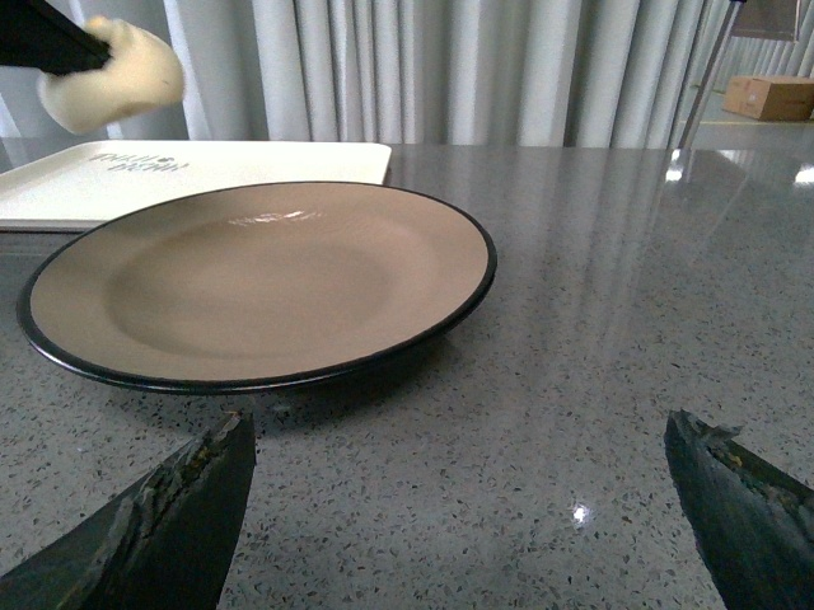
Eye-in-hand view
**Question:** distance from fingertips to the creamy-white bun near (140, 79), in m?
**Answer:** It's 0.245 m.

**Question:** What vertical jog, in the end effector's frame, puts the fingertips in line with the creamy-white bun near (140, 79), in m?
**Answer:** You'd move 0.045 m up.

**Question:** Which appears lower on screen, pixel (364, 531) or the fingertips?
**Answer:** Pixel (364, 531) is lower in the shot.

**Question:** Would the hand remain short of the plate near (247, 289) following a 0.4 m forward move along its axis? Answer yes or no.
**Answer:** No.

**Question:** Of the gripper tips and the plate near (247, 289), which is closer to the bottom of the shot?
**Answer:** The gripper tips are nearer the bottom of the shot than the plate near (247, 289).

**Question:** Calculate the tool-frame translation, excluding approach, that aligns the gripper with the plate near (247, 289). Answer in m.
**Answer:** Move 0.101 m to the left and 0.065 m down.

